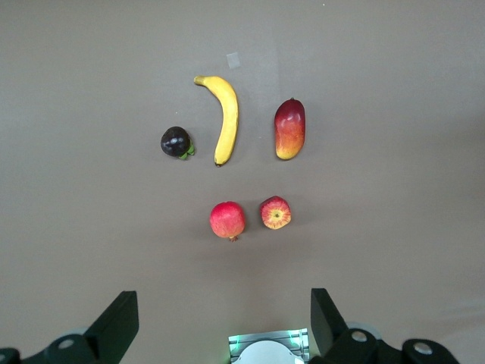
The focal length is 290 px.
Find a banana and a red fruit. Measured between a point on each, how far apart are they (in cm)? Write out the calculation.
Banana: at (217, 85), depth ≈ 59.8 cm
Red fruit: at (228, 221), depth ≈ 60.6 cm
Offset in the image plane ≈ 28.0 cm
Depth offset = 60.6 − 59.8 = 0.8 cm
Straight-line distance = √(offset in the image plane² + depth offset²) = √(28.0² + 0.8²) = 28.0 cm
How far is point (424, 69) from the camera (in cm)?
61.2
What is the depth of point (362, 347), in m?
0.098
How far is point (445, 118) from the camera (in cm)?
62.9
